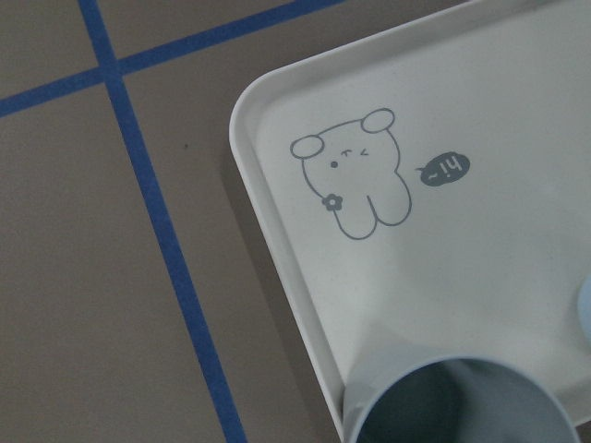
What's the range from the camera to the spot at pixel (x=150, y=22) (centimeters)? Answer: roughly 24.0 centimetres
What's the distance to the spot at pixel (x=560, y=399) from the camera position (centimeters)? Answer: roughly 21.8 centimetres
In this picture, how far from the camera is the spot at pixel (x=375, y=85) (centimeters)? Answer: roughly 23.6 centimetres
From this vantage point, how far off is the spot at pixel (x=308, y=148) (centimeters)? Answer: roughly 23.1 centimetres
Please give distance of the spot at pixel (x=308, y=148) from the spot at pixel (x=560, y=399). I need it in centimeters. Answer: roughly 18.3 centimetres
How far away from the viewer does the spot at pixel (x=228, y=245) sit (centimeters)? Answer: roughly 22.6 centimetres
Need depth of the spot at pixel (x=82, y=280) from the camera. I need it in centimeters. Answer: roughly 22.2 centimetres
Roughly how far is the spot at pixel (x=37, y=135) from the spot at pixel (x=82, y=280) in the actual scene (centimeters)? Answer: roughly 8.3 centimetres
